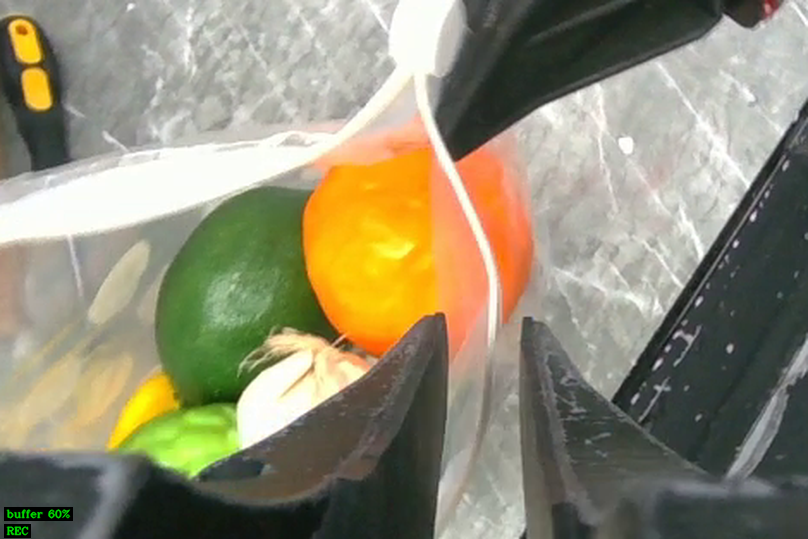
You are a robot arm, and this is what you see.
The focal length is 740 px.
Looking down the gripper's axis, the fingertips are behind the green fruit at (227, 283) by 2.5 inches.
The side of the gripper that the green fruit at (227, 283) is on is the left.
